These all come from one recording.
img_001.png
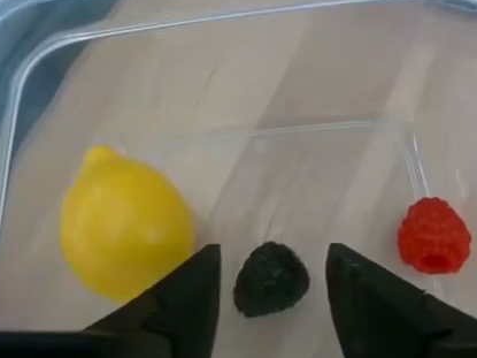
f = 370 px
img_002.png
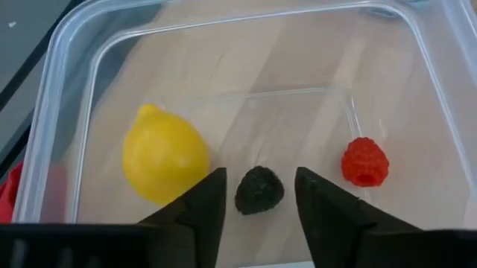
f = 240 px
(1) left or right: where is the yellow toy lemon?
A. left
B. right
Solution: A
